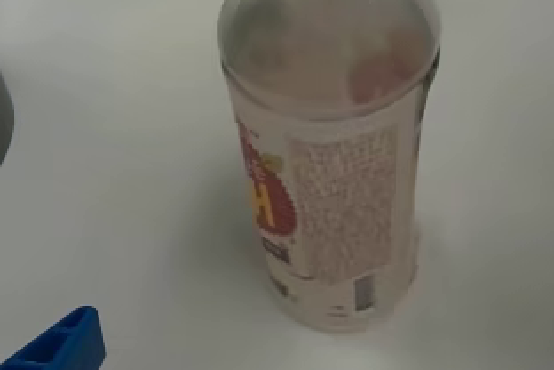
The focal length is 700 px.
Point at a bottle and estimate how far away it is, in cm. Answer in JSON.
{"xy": [329, 54], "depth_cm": 18.8}
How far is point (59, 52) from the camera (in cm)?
41.8
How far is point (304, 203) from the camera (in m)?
0.231
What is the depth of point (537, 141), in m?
0.372
